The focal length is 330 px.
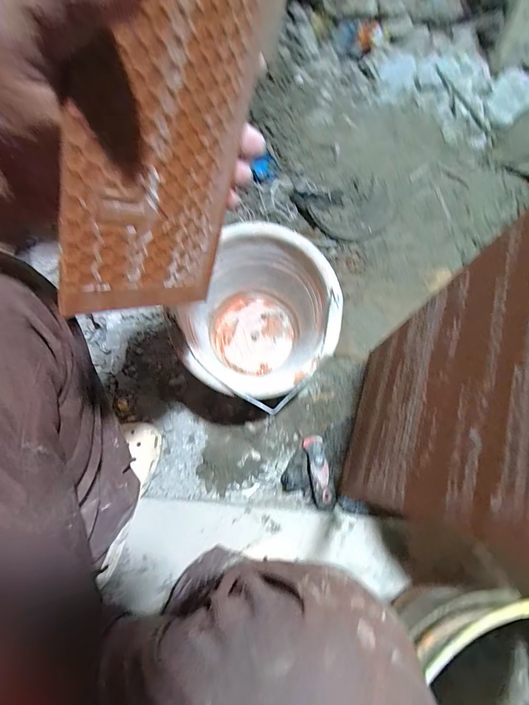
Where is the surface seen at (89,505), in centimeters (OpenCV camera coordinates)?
(-20.9, 18.6, 41.3)

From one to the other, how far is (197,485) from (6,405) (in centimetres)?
37.2

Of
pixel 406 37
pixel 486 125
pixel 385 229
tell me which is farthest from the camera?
pixel 406 37

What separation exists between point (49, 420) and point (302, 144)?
2.556 ft

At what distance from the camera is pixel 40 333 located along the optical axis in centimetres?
26.4

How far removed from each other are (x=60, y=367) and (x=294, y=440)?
1.279 ft

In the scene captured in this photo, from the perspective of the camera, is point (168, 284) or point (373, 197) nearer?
point (168, 284)

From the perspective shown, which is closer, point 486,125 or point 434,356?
point 434,356

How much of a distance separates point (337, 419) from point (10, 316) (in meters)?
0.475

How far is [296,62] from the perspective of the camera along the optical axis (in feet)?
2.860

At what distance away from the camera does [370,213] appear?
702mm

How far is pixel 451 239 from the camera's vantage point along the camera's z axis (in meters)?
0.654

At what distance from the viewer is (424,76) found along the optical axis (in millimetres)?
800

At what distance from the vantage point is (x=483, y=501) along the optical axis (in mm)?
197

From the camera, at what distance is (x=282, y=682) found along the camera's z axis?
5.18 inches

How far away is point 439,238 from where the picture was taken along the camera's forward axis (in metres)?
0.659

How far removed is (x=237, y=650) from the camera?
15.3cm

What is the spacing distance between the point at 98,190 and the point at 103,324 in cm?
50.2

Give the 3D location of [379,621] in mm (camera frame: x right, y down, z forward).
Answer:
(59, 138, 163)

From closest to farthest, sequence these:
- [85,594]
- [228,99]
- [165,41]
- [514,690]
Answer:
[165,41], [228,99], [514,690], [85,594]

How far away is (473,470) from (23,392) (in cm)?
33.2

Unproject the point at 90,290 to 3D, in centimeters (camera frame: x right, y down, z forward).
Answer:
(-10.0, -3.5, 20.4)

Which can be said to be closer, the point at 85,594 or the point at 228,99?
the point at 228,99
